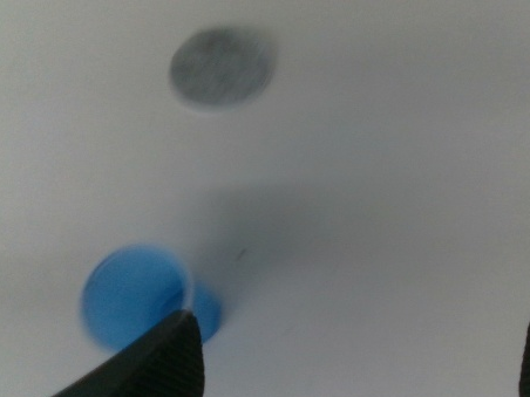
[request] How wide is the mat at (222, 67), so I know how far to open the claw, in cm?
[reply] 9.6 cm
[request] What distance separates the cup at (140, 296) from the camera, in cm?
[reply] 35.6 cm
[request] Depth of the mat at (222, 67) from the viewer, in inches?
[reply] 18.1 in
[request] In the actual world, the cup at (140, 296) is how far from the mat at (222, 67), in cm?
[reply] 21.4 cm
